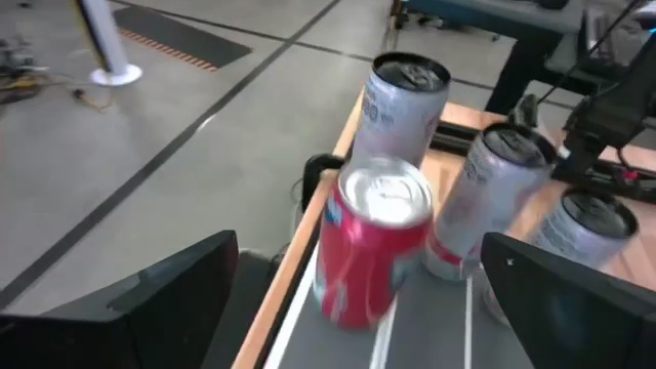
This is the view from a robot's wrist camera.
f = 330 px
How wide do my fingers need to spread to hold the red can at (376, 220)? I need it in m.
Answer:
0.062 meters.
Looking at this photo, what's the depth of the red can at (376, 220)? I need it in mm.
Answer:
171 millimeters.
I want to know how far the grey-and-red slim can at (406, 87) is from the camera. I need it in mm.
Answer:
208 millimeters.
